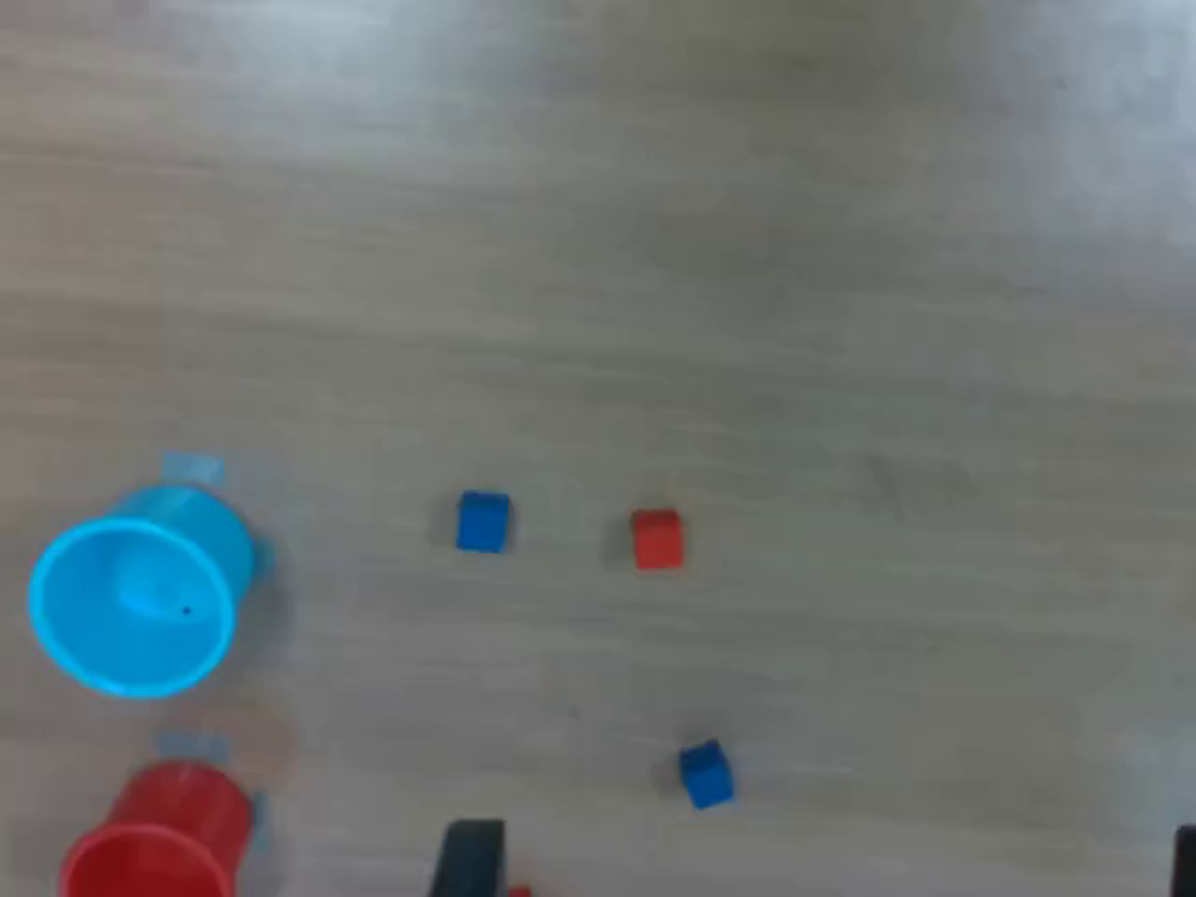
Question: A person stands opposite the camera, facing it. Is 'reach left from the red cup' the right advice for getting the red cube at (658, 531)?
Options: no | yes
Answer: yes

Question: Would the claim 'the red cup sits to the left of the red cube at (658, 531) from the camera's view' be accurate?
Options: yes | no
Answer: yes

